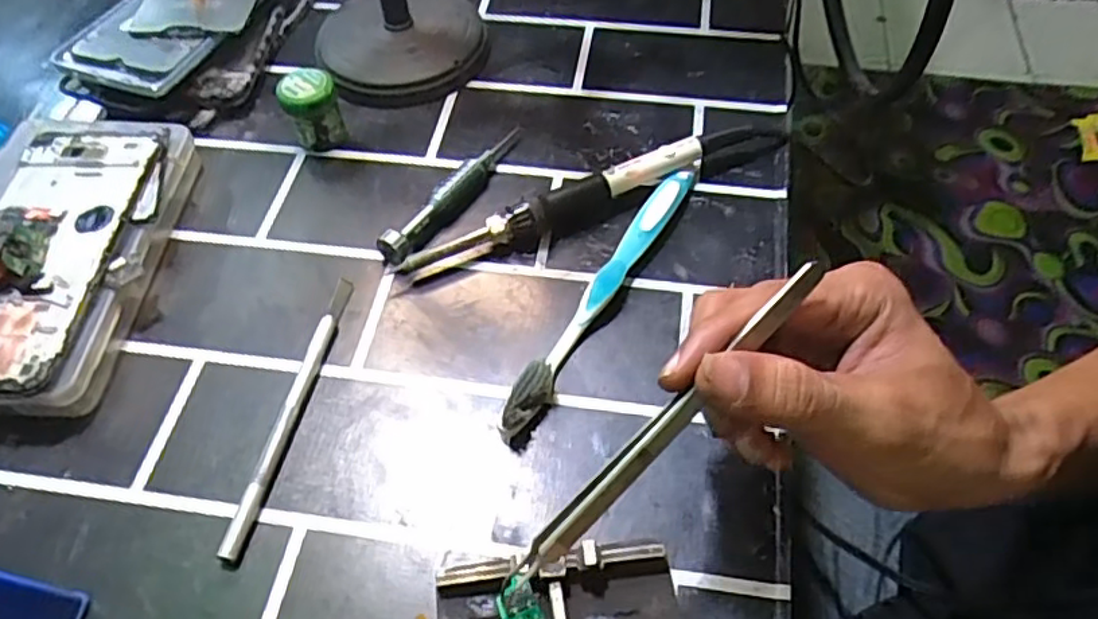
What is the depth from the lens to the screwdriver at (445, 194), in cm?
40.2
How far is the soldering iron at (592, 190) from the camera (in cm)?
39.8
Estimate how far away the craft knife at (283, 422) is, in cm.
33.6
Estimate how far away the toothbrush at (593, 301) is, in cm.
36.2
